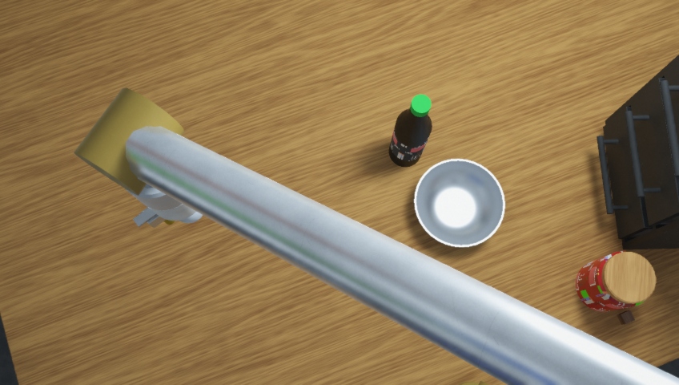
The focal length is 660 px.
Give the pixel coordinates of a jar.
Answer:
[616,281]

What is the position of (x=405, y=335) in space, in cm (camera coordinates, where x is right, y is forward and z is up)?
(11.3, 113.7, -24.5)

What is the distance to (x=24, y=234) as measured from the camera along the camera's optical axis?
46.22 inches

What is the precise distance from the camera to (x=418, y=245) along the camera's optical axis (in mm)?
1177

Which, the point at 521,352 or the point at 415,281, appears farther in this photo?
the point at 415,281

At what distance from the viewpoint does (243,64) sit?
126.2 cm

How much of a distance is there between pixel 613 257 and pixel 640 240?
0.326 ft

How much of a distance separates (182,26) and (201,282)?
49.6 cm

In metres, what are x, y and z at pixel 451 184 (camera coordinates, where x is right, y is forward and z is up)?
(0.204, 1.201, 0.015)

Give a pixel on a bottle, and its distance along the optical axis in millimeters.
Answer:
[411, 132], 1061 millimeters

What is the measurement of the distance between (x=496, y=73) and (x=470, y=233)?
0.320m

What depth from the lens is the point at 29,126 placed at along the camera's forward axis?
48.24 inches

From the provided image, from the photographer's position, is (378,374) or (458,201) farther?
(458,201)

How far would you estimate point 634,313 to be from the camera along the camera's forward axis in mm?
1151

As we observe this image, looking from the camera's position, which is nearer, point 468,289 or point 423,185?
point 468,289

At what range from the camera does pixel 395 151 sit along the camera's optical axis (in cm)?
116.1

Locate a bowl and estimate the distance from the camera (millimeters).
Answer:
[460, 203], 1193 millimeters

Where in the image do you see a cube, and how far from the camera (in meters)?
(625, 317), 1.132 meters

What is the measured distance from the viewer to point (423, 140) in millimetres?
1083

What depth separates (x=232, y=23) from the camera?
4.209 feet

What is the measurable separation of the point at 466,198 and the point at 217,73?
521 millimetres
